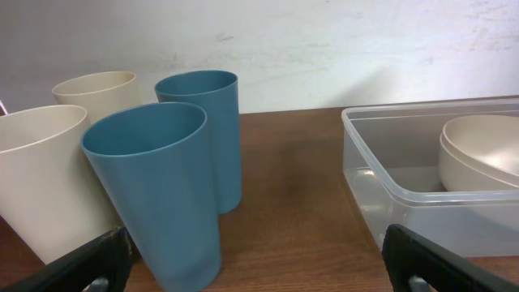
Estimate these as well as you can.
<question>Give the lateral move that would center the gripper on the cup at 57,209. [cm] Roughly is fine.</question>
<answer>left 18 cm</answer>
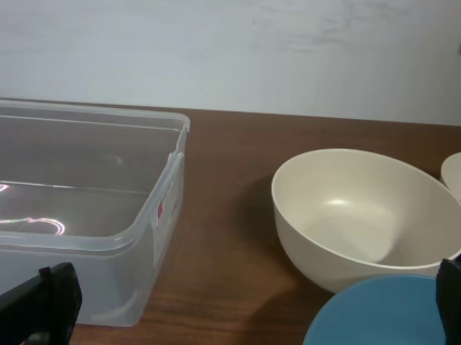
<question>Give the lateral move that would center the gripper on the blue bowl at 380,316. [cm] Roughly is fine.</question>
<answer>right 9 cm</answer>
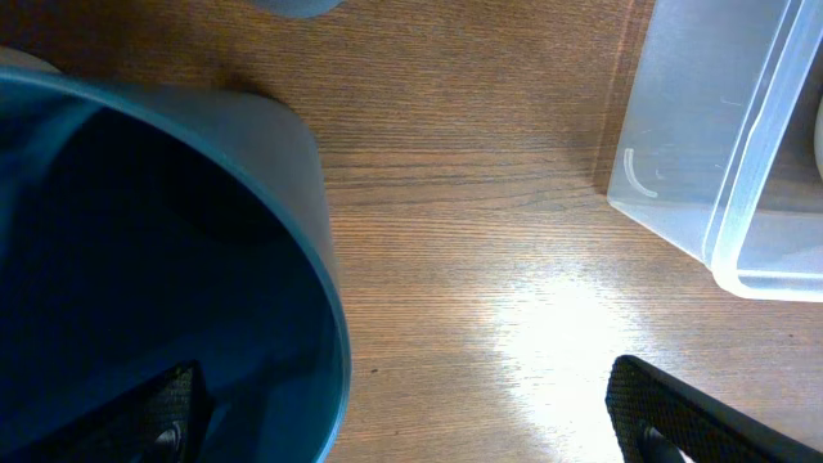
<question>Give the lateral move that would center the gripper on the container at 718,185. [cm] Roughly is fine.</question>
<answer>right 12 cm</answer>
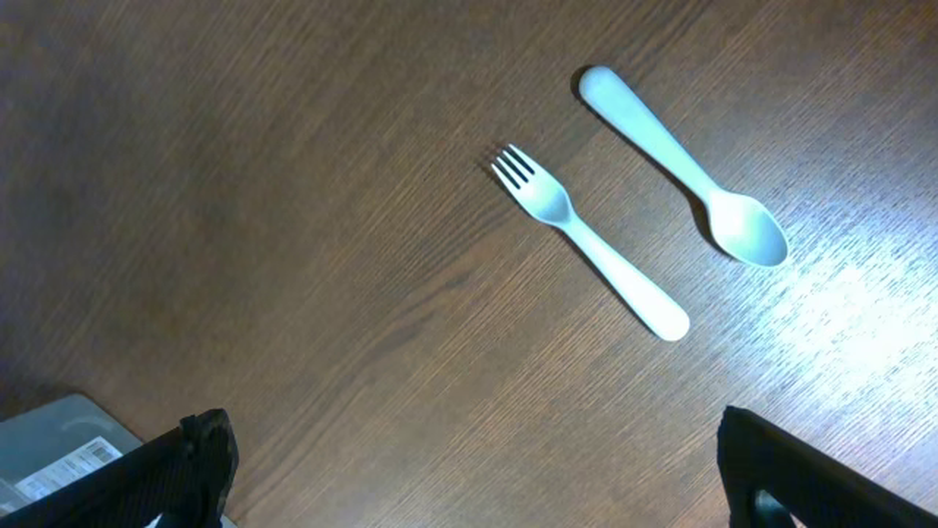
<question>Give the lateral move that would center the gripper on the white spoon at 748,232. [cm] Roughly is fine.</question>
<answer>right 17 cm</answer>
